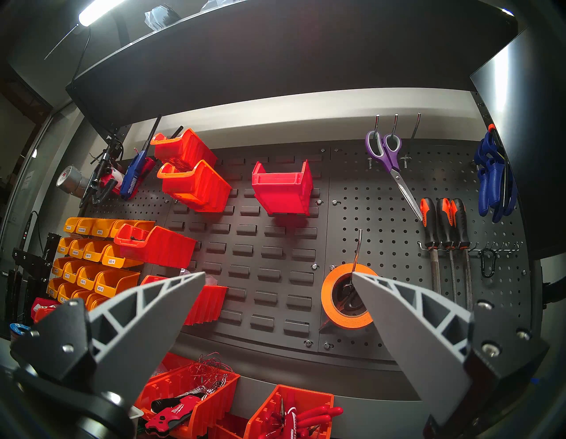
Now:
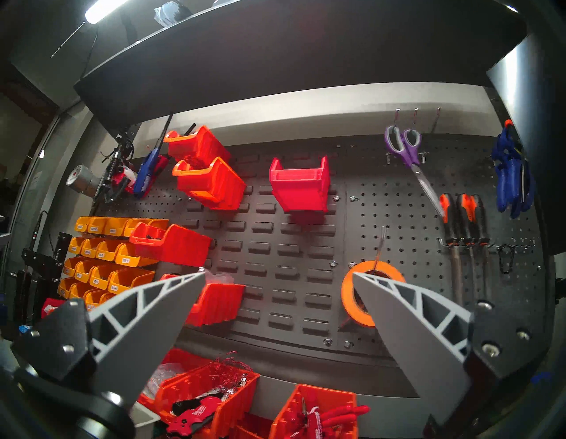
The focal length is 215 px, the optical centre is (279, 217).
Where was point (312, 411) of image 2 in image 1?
[289, 412]
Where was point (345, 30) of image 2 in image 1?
[330, 36]
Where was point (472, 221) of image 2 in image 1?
[453, 225]
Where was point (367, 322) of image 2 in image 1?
[346, 323]
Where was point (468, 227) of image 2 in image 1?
[448, 231]
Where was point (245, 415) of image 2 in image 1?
[225, 415]
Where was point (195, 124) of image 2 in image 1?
[183, 127]
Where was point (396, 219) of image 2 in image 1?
[377, 222]
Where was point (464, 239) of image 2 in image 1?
[444, 243]
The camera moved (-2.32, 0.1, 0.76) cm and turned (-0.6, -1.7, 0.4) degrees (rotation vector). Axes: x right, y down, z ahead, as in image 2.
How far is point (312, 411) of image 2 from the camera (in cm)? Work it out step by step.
Same point in image 1: (289, 412)
Lens distortion: too large to triangulate
Depth by eye: about 27.8 cm
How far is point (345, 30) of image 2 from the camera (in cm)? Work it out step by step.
Same point in image 1: (330, 36)
Lens distortion: too large to triangulate
Depth by eye: about 43.8 cm
